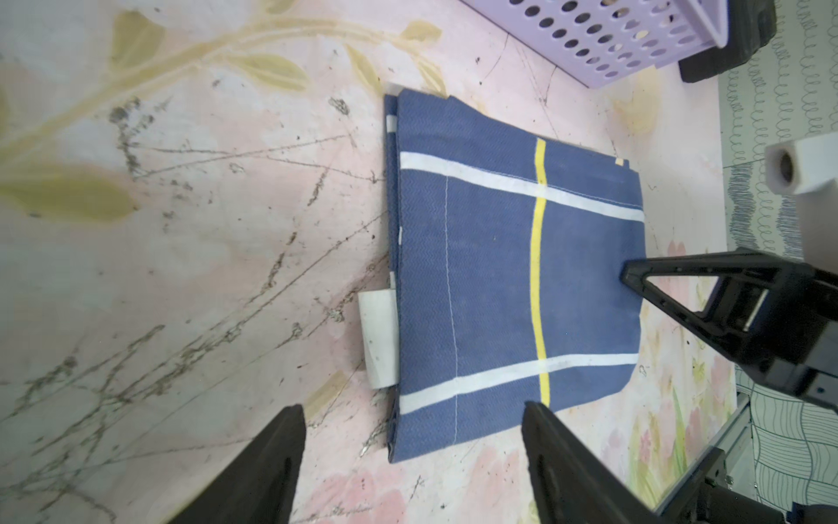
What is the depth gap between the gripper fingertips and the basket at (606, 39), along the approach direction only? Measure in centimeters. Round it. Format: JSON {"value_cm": 18}
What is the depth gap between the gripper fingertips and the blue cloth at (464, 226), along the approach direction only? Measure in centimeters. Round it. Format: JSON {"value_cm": 9}
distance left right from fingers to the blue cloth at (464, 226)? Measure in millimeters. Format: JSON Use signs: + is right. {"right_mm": 27}
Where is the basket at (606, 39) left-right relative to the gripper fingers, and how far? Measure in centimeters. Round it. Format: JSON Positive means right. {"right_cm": 13}
